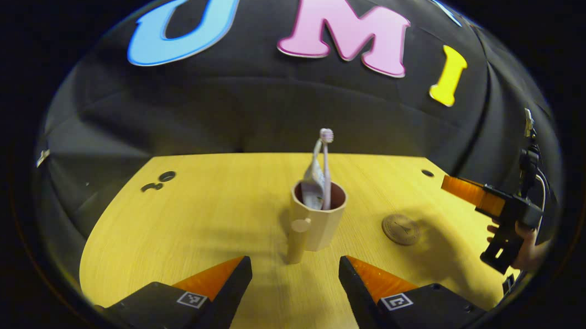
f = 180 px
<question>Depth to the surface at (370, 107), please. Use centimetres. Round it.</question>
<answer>Close to 44 centimeters.</answer>
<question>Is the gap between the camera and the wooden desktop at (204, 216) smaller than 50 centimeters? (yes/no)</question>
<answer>yes</answer>
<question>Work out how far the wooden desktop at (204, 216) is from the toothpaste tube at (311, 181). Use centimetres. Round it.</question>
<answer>My estimate is 21 centimeters.</answer>
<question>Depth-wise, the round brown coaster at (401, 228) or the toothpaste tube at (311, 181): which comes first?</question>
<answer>The toothpaste tube sits closer.</answer>
